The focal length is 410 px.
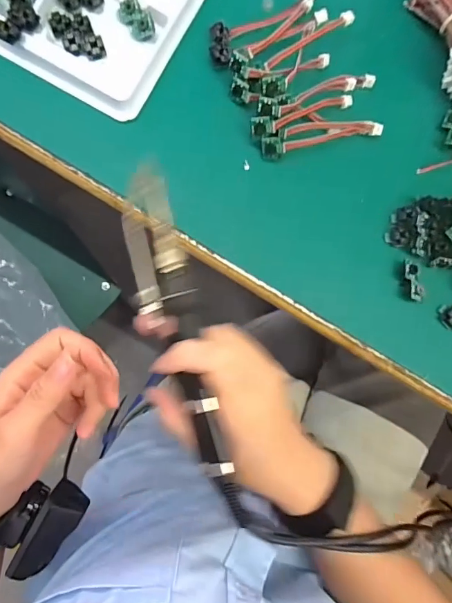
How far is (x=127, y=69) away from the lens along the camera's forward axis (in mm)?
309

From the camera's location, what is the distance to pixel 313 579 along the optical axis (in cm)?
29.3

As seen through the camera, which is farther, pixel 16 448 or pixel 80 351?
pixel 80 351

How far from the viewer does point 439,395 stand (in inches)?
12.77

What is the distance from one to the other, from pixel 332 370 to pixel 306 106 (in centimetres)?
29.4

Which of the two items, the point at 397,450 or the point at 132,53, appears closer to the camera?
the point at 132,53

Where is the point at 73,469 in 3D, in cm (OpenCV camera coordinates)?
(-18.1, 19.8, 44.2)

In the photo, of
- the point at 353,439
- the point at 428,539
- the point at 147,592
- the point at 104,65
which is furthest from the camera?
the point at 428,539

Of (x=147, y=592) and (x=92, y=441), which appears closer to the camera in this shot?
(x=147, y=592)

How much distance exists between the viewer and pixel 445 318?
329 millimetres

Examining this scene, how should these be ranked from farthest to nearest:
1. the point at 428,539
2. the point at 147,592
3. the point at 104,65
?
the point at 428,539
the point at 104,65
the point at 147,592

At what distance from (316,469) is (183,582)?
4.24 inches

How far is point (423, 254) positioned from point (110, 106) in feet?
0.848

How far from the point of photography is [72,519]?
0.839 ft

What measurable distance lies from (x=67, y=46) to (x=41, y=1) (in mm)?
37

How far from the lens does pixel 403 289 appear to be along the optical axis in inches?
12.85

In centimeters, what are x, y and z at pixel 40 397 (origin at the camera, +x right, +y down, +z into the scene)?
(-10.2, 5.3, 20.6)

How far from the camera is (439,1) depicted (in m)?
0.343

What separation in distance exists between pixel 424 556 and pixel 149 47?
1.143 meters

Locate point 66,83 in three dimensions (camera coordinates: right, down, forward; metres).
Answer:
(-0.119, -0.157, 0.301)

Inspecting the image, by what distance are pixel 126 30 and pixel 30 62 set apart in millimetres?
75

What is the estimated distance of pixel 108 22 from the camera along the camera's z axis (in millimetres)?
315

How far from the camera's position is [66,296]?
23.10 inches
